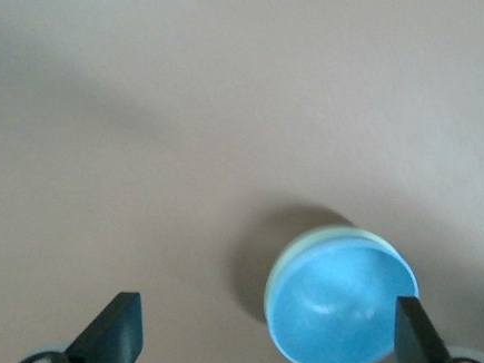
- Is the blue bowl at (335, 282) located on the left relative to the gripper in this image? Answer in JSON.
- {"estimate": false}
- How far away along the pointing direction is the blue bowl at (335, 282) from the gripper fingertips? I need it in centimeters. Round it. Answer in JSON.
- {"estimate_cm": 25}
